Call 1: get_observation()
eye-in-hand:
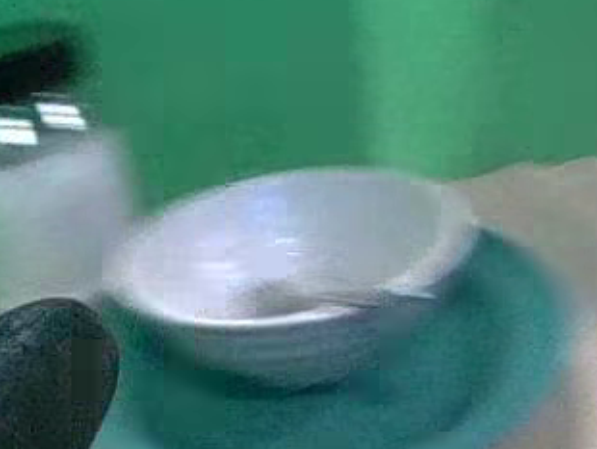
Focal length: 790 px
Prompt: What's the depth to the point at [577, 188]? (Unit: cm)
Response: approx. 51.8cm

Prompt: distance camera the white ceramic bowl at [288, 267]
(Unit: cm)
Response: approx. 39.6cm

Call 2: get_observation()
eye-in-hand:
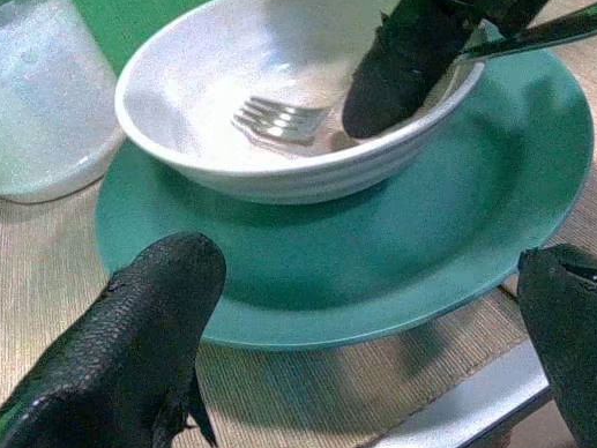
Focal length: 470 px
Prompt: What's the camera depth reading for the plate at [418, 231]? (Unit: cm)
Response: approx. 19.0cm

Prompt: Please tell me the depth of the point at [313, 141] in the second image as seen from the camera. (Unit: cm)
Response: approx. 23.4cm

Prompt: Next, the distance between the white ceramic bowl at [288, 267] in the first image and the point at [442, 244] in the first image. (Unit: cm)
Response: approx. 9.5cm

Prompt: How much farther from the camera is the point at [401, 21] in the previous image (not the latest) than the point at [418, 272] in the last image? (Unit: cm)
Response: 32.4cm

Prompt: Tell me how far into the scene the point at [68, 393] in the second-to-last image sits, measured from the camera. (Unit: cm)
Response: approx. 8.6cm

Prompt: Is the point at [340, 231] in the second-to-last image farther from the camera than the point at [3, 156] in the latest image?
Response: yes

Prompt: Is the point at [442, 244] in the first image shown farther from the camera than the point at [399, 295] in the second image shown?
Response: yes

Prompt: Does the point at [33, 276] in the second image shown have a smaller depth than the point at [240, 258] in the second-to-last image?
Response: yes

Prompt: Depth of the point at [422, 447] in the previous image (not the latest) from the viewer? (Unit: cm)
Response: approx. 28.6cm

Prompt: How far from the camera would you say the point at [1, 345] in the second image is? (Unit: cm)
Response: approx. 22.5cm

